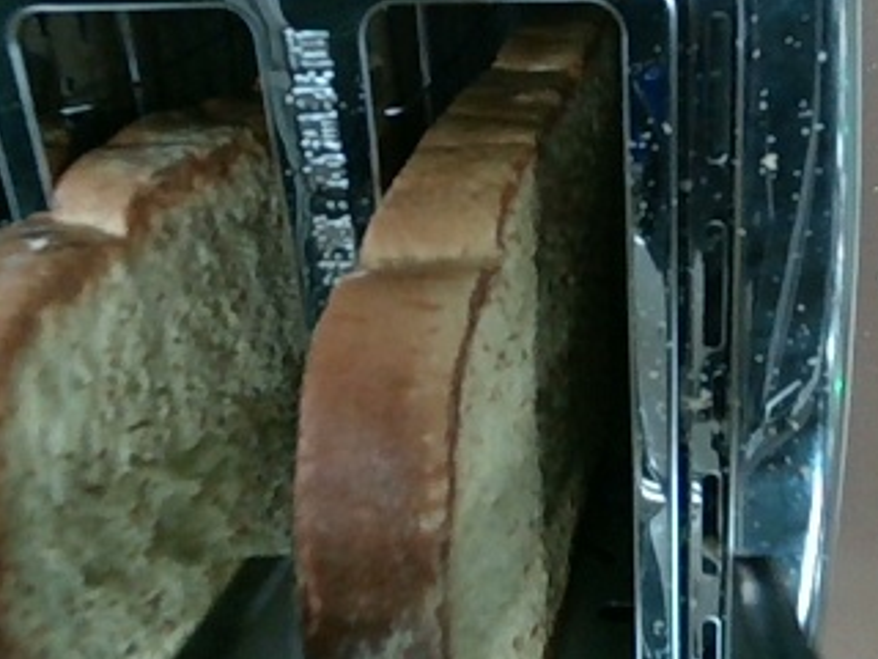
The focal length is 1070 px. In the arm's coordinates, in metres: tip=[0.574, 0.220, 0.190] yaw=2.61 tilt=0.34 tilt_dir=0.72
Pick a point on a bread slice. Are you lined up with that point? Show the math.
Bread slice: pixel (89, 418)
Going straight down, the gripper lands at: (510, 600)
Offset right in the picture: about -0.056 m
Offset up in the picture: about 0.038 m
Picture right, in the arm's axes = (cos(yaw), sin(yaw)) = (cos(2.61), sin(2.61)) = (-0.862, 0.507)
Picture up, in the arm's axes = (-sin(yaw), cos(yaw)) = (-0.507, -0.862)
Move = offset right * picture right + offset up * picture up = -0.056 * (-0.862, 0.507) + 0.038 * (-0.507, -0.862) = (0.029, -0.061) m
Target = tip + move = (0.574, 0.220) + (0.029, -0.061) = (0.603, 0.159) m
Length of the move = sqrt(0.029^2 + (-0.061)^2) = 0.068 m
Lined up (within 0.02 m)? 0.068 >= 0.02, so no
